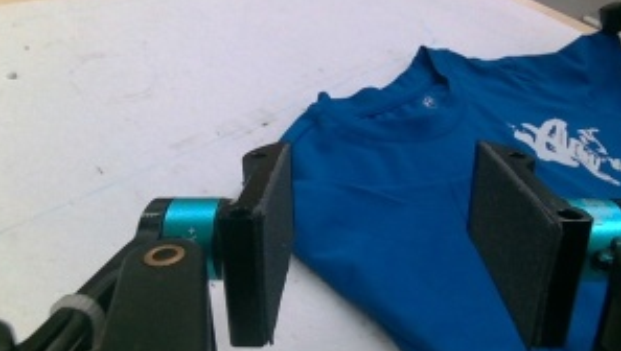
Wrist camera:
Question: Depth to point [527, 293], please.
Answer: 8.0cm

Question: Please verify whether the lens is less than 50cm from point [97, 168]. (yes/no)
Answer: yes

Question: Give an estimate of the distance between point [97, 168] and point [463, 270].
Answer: 18.9cm

